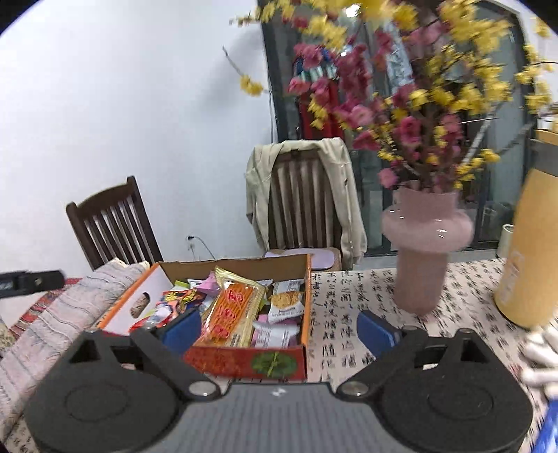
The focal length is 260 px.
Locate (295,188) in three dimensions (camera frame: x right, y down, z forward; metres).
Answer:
(0.071, -0.297, 1.199)

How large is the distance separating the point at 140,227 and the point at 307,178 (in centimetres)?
80.5

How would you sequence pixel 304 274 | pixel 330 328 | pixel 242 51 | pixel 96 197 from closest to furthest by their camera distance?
pixel 330 328 < pixel 304 274 < pixel 96 197 < pixel 242 51

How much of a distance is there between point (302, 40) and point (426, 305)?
1.780m

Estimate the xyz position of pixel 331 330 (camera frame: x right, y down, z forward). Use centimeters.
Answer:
(7.8, 12.1, 37.9)

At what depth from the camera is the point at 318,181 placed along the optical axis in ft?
3.798

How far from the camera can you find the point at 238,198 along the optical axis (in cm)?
177.4

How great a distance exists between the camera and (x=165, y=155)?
1.300 metres

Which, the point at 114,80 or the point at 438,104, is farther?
the point at 114,80

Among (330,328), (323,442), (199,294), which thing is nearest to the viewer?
(323,442)

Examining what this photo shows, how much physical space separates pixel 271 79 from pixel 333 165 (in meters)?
0.924

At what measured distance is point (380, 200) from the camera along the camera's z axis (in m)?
1.870

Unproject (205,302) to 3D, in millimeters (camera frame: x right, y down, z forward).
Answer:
(-130, 89, 434)

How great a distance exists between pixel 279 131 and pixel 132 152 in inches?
38.38

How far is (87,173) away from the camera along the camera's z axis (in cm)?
77.2

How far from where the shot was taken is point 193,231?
161.3 cm

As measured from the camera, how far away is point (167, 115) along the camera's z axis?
4.191ft

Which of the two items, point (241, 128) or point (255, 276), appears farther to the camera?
point (241, 128)

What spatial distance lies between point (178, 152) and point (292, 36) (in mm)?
1131

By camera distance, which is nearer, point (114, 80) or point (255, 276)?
point (255, 276)

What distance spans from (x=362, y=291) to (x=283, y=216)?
845mm

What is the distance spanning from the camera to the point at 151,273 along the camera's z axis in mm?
487

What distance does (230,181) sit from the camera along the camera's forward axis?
5.652ft
